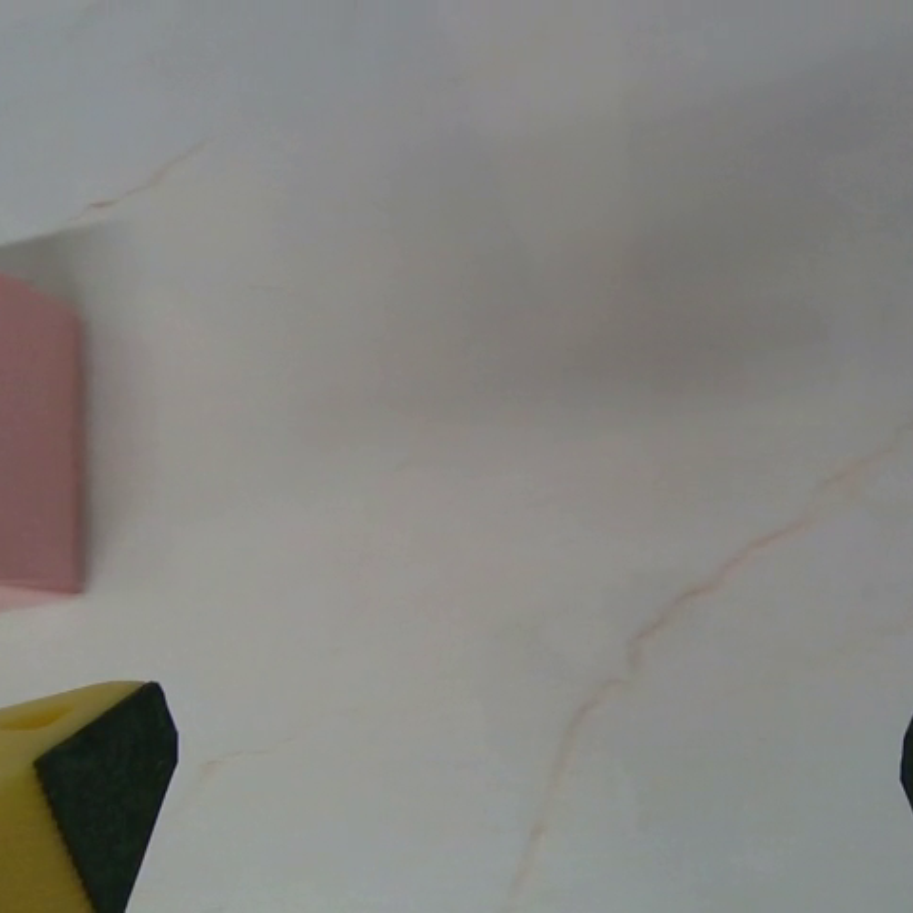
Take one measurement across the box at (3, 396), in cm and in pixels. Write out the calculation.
Physical size ≈ 10.1 cm
Opposite edges: (3, 276), (3, 586)
Size in the image = 586 − 276 = 310 px
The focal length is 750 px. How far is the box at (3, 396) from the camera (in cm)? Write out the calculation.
Distance = focal length × physical size ÷ size in the image = 750 × 10.1 ÷ 310 = 24.4 cm
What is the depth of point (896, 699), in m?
0.21
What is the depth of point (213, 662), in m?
0.24
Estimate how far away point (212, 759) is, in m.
0.23
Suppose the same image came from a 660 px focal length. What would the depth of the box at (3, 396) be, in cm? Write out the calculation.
Distance = focal length × physical size ÷ size in the image = 660 × 10.1 ÷ 310 = 21.5 cm
